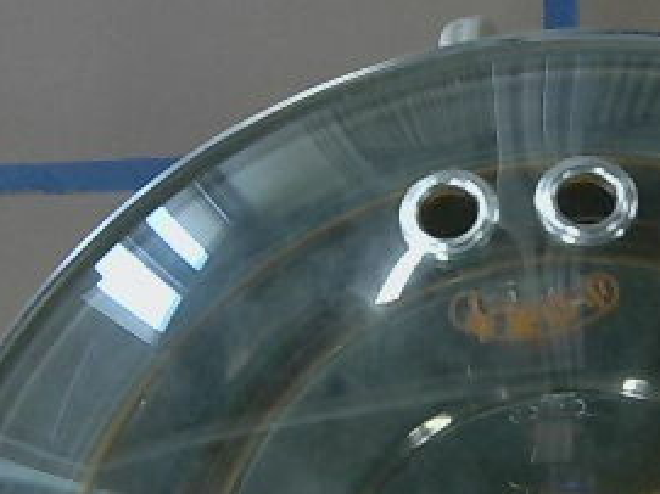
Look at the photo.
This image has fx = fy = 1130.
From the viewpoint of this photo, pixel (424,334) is 24.0 cm away.
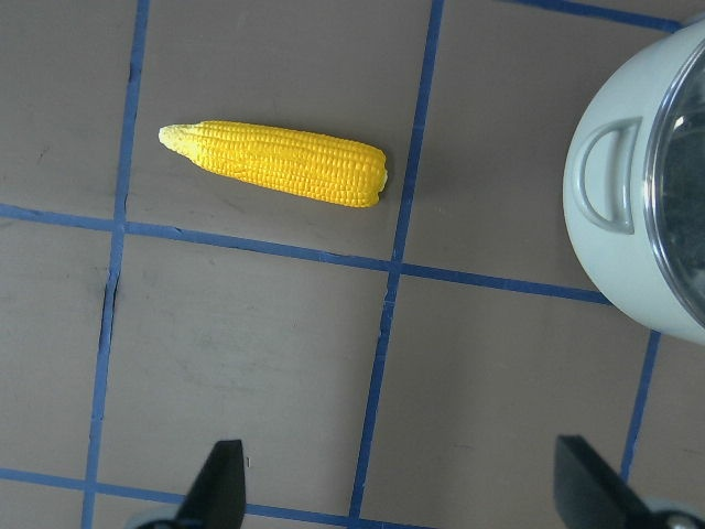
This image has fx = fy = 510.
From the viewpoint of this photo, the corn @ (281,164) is 38.9 cm away.
